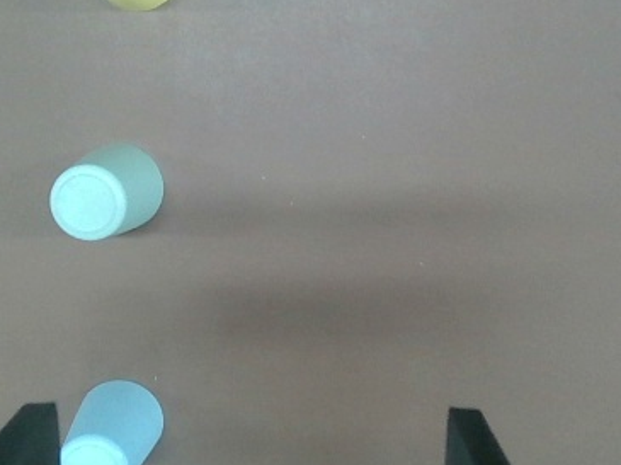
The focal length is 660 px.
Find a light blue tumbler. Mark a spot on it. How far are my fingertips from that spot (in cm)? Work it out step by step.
Where the fingertips would meet: pixel (260, 423), depth ≈ 16.4 cm
Light blue tumbler: pixel (116, 431), depth ≈ 51.6 cm
Forward = object depth - fingertip depth = 51.6 - 16.4 = 35.2 cm
Right of the fingertips ≈ -13.6 cm
Down from the fingertips ≈ 13.6 cm
Straight-line distance = sqrt(forward^2 + right^2 + down^2) = sqrt(35.2^2 + (-13.6)^2 + 13.6^2) = 40.1 cm
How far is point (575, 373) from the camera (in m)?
0.581
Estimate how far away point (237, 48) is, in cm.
54.3
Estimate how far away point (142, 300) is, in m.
0.574
